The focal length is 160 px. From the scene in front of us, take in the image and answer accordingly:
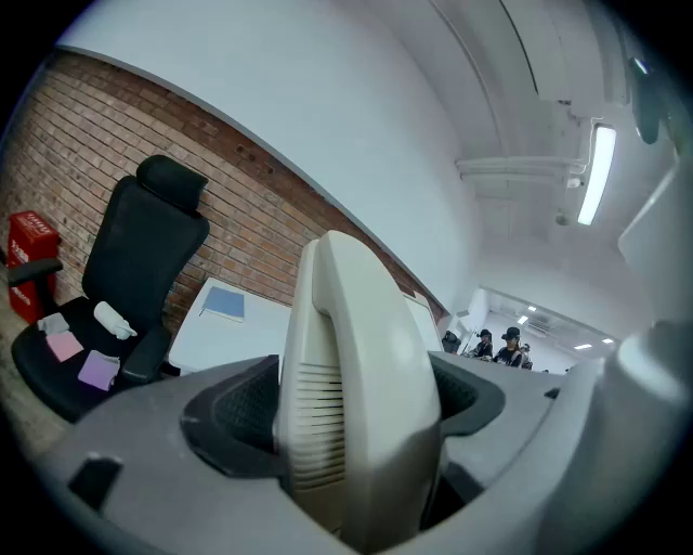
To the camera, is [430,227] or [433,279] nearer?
[430,227]

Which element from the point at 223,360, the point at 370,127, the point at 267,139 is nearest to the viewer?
the point at 223,360

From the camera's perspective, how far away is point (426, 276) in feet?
5.275

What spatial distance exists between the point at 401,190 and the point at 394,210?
0.169 metres

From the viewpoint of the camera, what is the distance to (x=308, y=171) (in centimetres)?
71.1

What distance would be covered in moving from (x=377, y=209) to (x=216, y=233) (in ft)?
3.082

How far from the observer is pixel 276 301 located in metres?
0.955

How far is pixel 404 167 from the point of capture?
1.037 metres

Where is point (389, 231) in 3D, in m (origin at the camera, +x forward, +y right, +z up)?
(1.128, 0.298, 0.322)

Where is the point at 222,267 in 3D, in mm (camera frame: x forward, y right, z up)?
(731, -651, 48)

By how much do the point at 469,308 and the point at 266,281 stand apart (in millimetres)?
3059

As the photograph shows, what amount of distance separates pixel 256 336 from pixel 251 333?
0.065 ft

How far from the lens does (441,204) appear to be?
143.4 cm

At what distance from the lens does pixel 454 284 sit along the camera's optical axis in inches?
86.54

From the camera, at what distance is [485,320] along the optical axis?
15.581ft

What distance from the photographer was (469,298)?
2486 mm

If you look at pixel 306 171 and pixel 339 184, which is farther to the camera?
pixel 339 184

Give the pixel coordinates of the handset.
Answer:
(357, 379)
